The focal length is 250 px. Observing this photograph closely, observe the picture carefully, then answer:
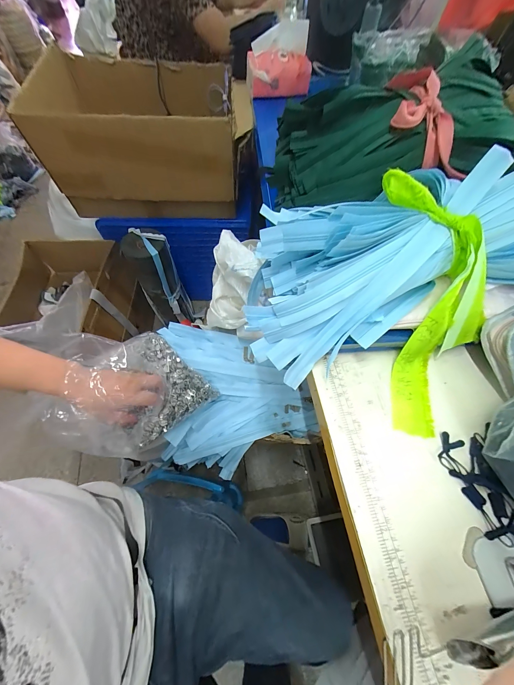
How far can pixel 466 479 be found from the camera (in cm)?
31.5

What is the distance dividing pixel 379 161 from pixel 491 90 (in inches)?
7.46

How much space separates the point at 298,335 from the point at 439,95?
0.387 m

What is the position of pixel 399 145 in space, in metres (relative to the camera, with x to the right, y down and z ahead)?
(0.201, -0.280, 0.357)

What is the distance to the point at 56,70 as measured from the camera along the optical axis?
2.536ft

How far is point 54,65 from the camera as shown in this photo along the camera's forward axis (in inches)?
30.01

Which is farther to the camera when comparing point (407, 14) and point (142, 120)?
point (407, 14)

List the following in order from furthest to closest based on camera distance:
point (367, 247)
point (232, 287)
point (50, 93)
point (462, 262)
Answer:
point (50, 93) > point (232, 287) > point (462, 262) > point (367, 247)

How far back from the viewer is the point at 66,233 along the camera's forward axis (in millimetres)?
1139

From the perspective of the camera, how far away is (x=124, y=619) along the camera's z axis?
285 mm

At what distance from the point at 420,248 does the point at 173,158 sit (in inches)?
26.64

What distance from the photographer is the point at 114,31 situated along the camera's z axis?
49.50 inches

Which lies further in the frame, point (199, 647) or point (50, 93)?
point (50, 93)

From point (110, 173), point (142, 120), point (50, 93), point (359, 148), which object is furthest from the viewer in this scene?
point (50, 93)

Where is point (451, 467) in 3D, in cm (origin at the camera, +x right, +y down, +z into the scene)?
(24.8, 16.0, 32.1)

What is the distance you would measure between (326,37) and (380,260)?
38.10 inches

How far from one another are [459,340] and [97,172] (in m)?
0.890

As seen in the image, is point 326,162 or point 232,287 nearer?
point 326,162

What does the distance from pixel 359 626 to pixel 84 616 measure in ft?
1.500

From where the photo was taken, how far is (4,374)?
33.5 cm

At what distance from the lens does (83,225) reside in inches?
42.84

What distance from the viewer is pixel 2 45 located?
134.5 cm

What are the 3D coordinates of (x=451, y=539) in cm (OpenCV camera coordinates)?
(22.5, 22.9, 29.1)
